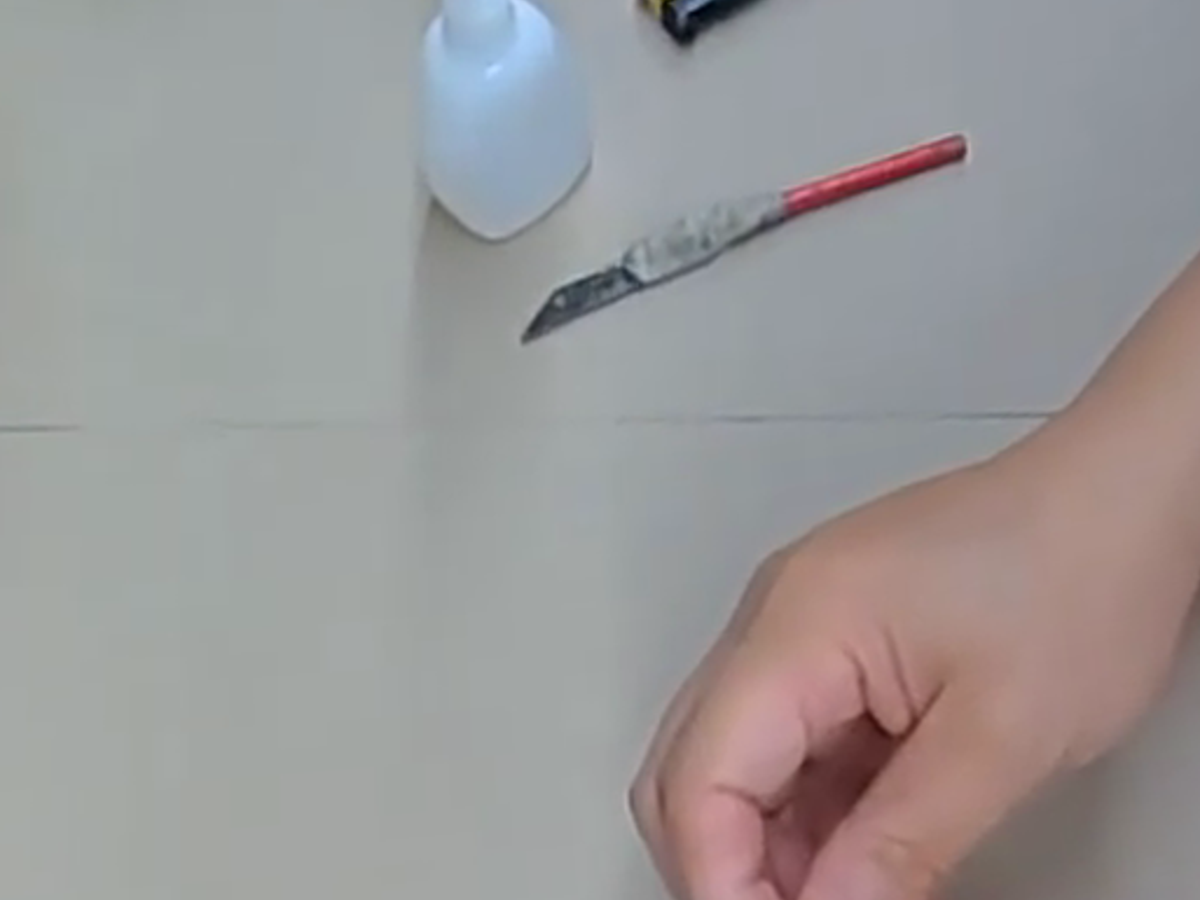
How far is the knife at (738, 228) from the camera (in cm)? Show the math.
Edges: (534, 314), (963, 134)
Physical size parallel to the image plane: about 11.7 cm
Apparent size = sqrt((963 - 534)^2 + (314 - 134)^2) = 465 px
Focal length: about 1800 px
Depth = focal length * physical size / apparent size = 1800 * 11.7 / 465 = 45.3 cm
